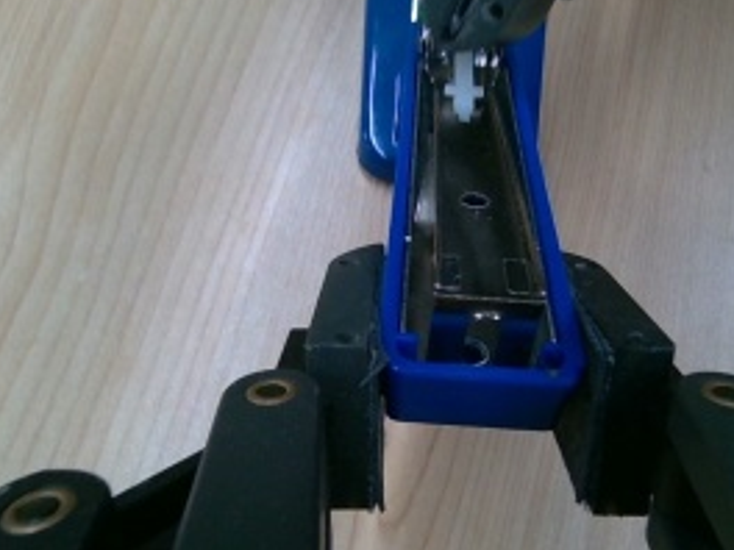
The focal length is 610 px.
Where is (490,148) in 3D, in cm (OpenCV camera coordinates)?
(2.1, -2.1, 10.2)

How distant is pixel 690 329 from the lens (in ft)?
0.505

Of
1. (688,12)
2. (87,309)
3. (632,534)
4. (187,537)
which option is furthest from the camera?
(688,12)

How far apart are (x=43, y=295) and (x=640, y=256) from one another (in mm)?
160

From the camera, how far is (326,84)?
0.181 metres

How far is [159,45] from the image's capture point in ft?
0.615

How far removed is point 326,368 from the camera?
0.248ft

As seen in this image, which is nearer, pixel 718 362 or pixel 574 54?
pixel 718 362

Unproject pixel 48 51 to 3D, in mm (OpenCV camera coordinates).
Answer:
(-96, -67, 188)

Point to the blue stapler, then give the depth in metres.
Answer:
[476,276], 0.084 metres

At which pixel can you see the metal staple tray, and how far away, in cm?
[476,229], 9.0 cm

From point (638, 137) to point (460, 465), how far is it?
0.107 meters

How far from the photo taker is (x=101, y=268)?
0.543 feet

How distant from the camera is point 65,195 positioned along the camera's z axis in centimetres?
17.3

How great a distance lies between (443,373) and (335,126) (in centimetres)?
11.6

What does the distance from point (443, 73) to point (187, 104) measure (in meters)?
0.096

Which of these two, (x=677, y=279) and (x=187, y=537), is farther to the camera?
(x=677, y=279)

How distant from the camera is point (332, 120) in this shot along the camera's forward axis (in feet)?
0.580

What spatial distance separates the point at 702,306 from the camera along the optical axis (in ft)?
0.510
